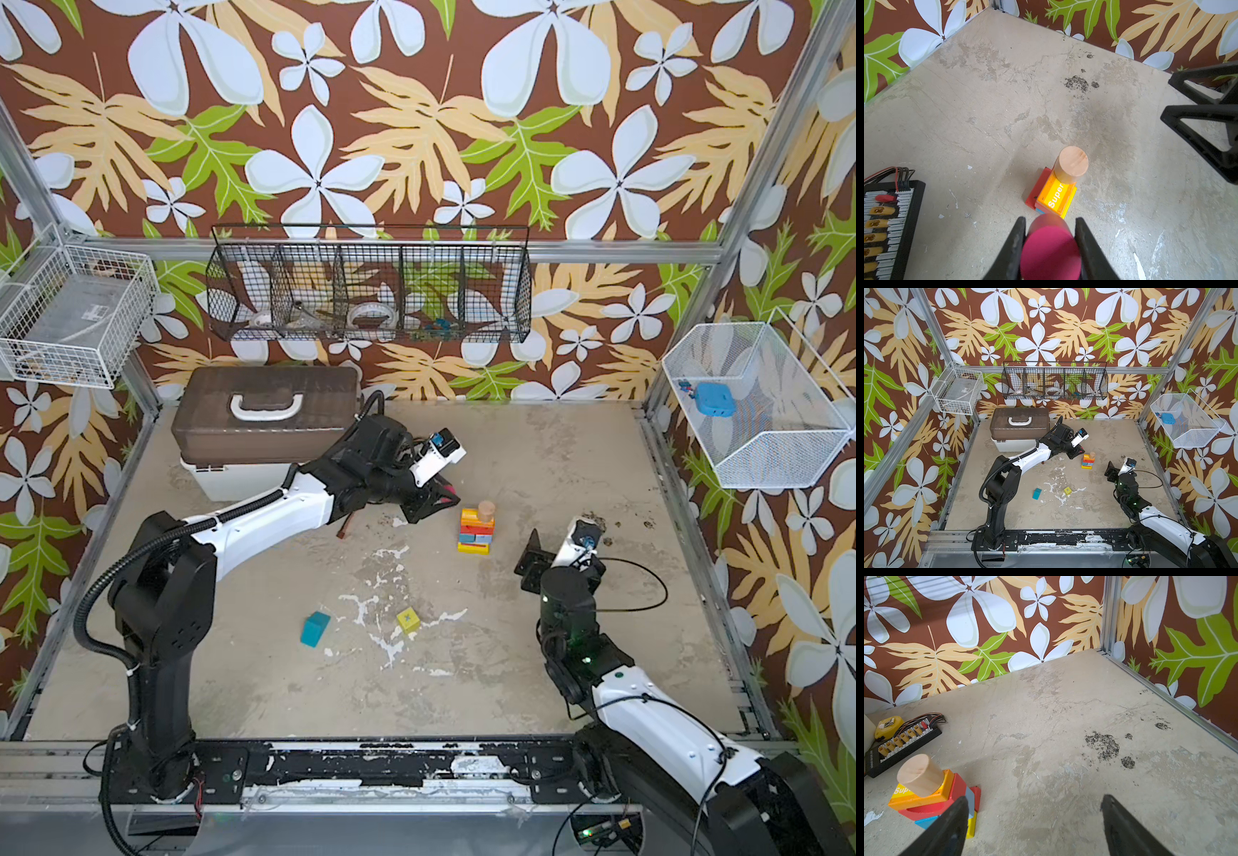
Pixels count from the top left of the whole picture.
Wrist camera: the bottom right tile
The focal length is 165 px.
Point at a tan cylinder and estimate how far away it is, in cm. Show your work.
Location: (919, 774)
Opposite edges: (905, 762), (937, 789)
Size in the image = √((937 − 905)² + (789 − 762)²) = 42 px
Physical size ≈ 4.1 cm
Depth = focal length × physical size ÷ size in the image = 165 × 4.1 ÷ 42 = 16.1 cm
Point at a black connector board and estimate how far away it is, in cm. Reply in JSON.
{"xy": [901, 743], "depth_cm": 35.0}
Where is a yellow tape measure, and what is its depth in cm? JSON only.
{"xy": [887, 724], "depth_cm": 39.8}
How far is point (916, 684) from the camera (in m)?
0.520
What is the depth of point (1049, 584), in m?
0.443
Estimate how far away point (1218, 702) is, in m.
0.301
